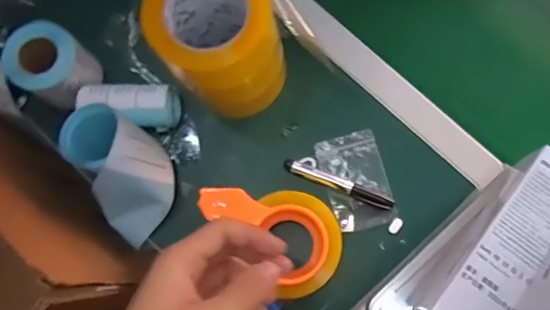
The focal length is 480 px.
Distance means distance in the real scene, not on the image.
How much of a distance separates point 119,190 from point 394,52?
0.393 meters

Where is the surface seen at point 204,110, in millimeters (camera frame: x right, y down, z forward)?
(-77, -49, 568)

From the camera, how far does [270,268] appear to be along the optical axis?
0.307 metres

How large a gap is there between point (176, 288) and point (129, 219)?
0.270m

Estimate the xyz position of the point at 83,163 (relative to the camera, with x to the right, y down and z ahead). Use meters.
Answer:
(-0.185, 0.010, 0.505)

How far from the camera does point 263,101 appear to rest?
558 millimetres

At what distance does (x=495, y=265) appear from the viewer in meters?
0.332

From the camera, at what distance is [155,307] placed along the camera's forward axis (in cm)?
28.2

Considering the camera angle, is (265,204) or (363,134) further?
(363,134)

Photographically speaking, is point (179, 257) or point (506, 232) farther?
point (506, 232)

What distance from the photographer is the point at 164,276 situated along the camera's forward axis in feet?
0.957

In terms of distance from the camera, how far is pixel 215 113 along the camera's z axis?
55.4 centimetres

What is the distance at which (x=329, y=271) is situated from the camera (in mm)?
485

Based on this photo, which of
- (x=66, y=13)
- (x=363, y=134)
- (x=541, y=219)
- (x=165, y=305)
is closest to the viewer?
(x=165, y=305)

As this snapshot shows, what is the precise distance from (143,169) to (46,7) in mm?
253

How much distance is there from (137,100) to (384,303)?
0.334 meters

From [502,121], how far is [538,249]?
14.23 inches

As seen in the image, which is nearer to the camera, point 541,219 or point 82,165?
point 541,219

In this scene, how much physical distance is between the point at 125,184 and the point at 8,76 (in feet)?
0.583

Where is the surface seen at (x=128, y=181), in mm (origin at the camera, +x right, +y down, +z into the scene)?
(-145, 28, 513)

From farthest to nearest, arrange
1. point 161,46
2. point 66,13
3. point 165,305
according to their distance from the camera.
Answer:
point 66,13
point 161,46
point 165,305

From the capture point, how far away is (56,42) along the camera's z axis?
21.09 inches

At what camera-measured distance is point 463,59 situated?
25.42 inches
